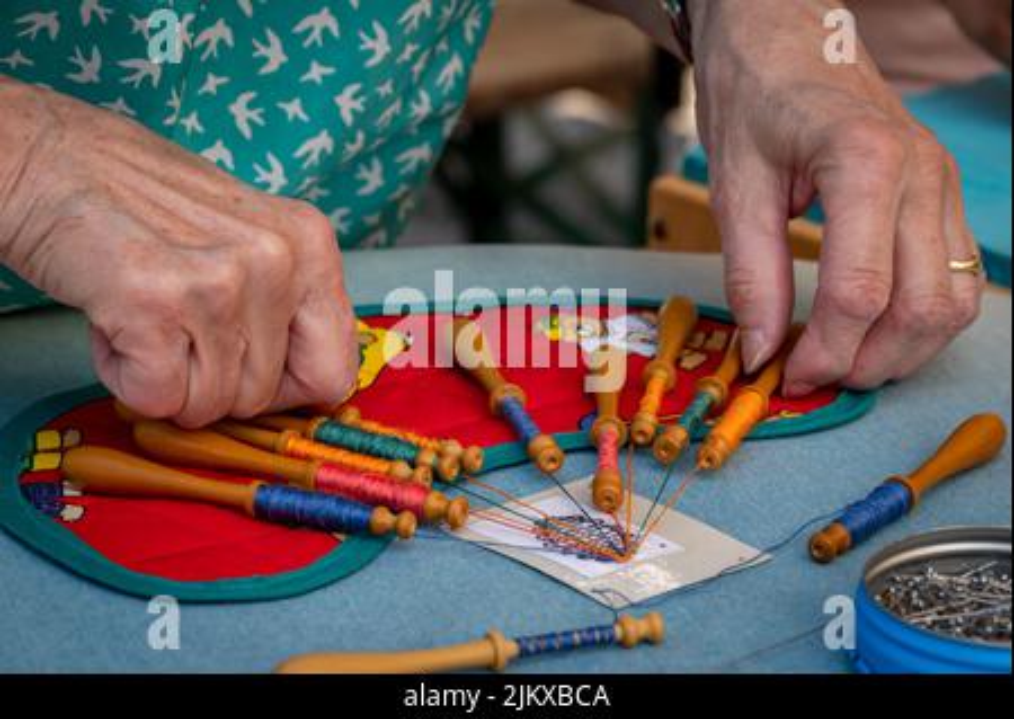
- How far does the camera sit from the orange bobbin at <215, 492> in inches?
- 27.4 in
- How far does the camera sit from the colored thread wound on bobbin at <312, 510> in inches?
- 26.9 in
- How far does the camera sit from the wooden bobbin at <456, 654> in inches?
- 24.2 in
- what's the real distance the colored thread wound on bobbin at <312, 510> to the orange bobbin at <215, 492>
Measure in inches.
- 1.4 in
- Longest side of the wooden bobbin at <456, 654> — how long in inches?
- 4.2 in
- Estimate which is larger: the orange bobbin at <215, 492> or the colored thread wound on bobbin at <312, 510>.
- the orange bobbin
